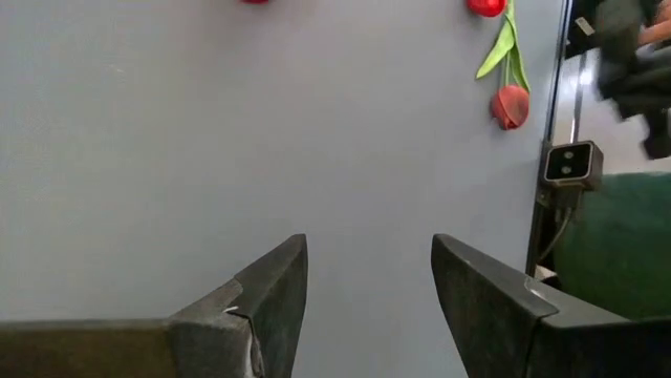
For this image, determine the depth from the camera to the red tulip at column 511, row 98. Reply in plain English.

Approximately 33.1 cm.

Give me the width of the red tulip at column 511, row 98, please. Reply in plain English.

About 3.4 cm across.

